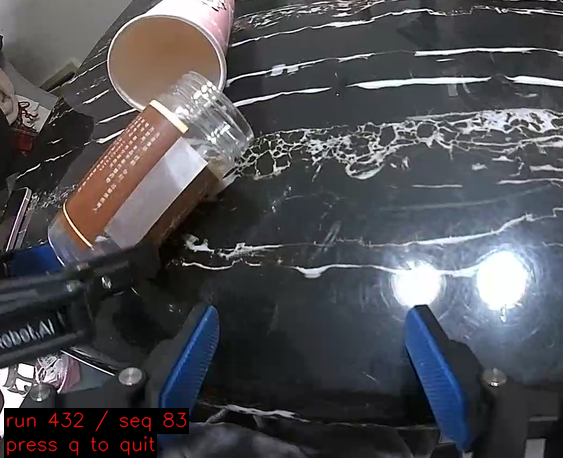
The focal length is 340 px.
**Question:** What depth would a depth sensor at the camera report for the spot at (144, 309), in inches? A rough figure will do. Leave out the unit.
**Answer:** 7

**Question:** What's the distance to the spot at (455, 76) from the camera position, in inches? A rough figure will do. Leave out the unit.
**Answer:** 7

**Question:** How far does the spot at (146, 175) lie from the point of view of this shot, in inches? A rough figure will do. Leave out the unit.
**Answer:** 6

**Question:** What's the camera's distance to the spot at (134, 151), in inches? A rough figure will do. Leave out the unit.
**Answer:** 6

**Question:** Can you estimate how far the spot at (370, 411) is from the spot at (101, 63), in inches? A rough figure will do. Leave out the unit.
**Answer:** 22

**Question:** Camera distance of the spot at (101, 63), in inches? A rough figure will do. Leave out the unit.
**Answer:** 16

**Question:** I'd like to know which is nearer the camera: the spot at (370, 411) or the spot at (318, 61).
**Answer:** spot at (370, 411)

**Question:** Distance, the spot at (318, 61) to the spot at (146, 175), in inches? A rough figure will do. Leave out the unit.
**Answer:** 6

